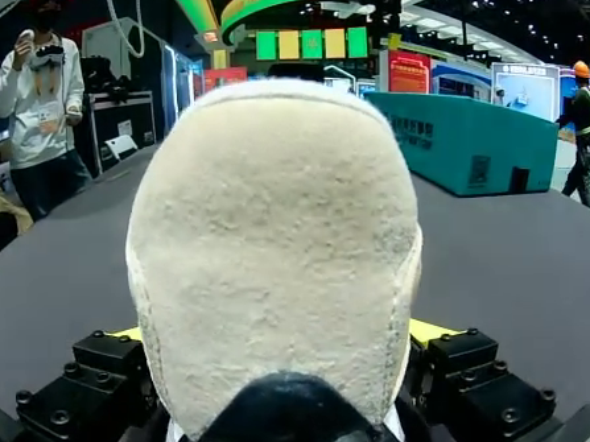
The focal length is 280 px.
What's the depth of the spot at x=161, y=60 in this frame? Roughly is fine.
Roughly 456 cm
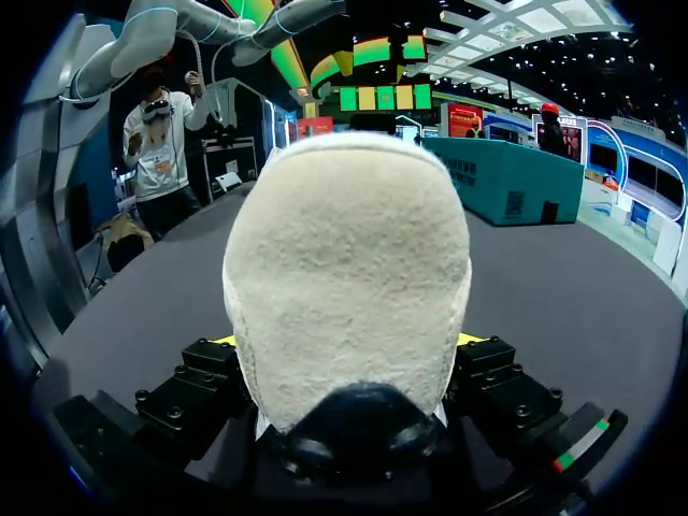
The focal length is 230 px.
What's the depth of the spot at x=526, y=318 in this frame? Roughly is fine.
Roughly 14 cm
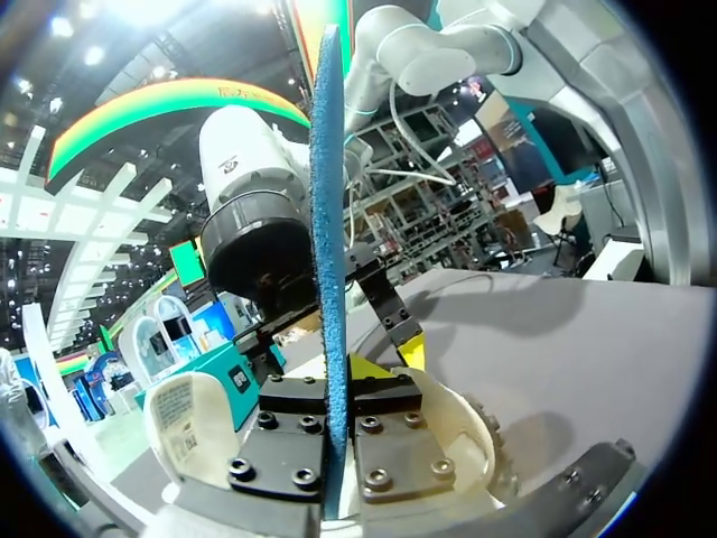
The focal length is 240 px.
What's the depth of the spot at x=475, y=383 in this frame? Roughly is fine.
Roughly 21 cm
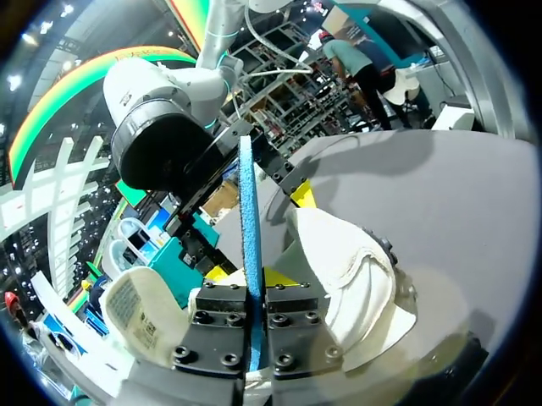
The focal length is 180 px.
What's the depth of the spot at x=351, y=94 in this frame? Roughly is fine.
Roughly 204 cm
